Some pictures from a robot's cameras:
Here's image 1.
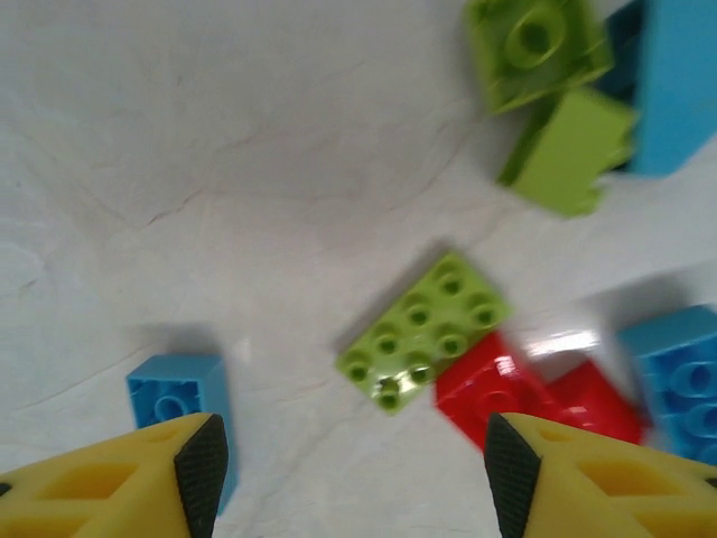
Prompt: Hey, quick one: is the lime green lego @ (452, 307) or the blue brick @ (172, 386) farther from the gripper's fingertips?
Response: the blue brick

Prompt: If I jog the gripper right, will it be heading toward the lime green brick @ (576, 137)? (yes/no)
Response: yes

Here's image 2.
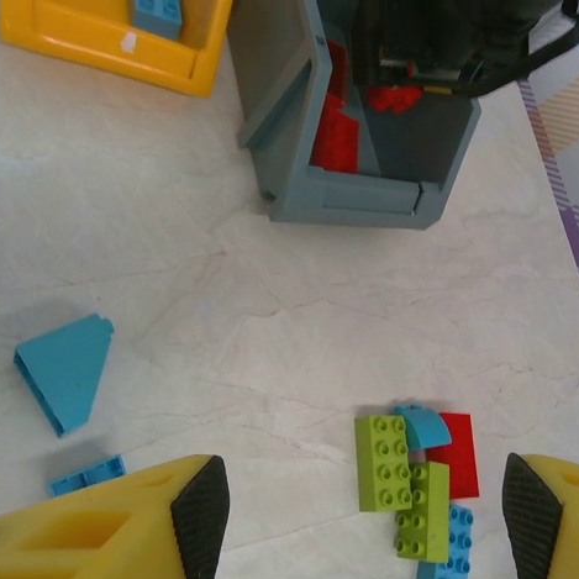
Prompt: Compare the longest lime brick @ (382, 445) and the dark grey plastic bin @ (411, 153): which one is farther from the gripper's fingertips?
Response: the dark grey plastic bin

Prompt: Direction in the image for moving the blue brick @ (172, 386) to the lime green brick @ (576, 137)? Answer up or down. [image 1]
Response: up

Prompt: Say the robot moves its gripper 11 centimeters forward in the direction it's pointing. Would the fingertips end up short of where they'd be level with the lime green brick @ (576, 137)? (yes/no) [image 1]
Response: no

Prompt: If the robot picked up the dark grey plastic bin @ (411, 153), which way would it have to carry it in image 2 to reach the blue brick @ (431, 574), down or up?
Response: down

